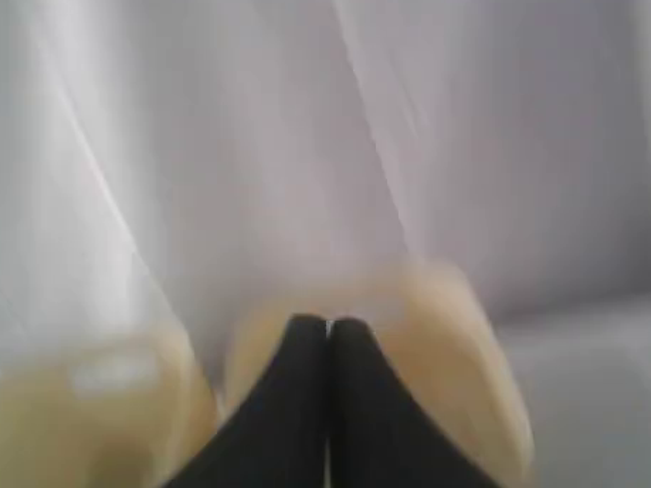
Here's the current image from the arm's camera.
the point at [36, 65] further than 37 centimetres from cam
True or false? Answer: true
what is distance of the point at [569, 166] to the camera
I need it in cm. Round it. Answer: 63 centimetres
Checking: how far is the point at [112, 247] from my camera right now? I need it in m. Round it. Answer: 0.69 metres
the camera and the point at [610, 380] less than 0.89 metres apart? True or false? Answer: true
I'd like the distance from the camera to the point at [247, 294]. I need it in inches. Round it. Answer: 28 inches
